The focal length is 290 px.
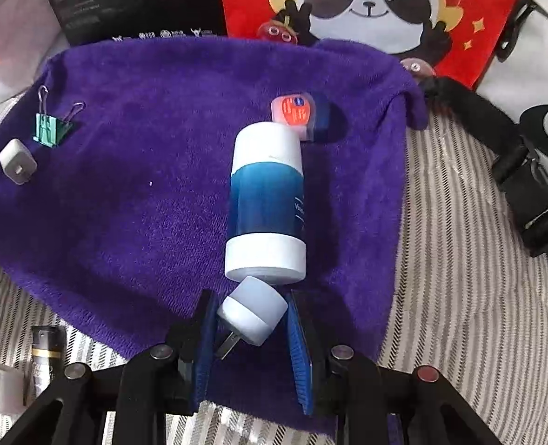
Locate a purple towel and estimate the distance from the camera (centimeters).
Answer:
[153,169], 17.0 centimeters

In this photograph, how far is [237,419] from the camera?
0.375 feet

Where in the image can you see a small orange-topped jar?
(295, 111)

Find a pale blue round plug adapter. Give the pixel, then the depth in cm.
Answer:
(255,314), 11.1 cm

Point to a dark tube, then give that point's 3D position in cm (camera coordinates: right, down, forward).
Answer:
[46, 350], at (-13.1, 7.5, 11.4)

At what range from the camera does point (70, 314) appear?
0.325 ft

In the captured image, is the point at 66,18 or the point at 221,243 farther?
the point at 66,18

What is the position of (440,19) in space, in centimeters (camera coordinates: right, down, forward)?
(12.7, -15.0, 14.5)

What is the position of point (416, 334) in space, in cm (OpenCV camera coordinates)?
(7.7, 5.9, 13.1)

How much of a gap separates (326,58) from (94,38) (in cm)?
26.1

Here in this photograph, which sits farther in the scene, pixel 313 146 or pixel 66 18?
pixel 66 18

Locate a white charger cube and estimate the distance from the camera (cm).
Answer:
[16,161], 15.6 cm

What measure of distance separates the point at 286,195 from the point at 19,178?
8.65 inches

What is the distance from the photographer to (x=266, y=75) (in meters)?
0.188

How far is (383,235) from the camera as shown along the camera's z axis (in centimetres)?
11.9

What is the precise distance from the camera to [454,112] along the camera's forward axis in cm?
19.1

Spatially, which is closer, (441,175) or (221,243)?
(221,243)

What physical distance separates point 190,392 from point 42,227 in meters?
0.173

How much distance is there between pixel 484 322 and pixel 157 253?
19.9 centimetres

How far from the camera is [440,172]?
0.176 m

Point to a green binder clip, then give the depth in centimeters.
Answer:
[49,128], 17.7 centimeters

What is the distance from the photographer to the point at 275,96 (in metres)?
0.191

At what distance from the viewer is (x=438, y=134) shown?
192 mm
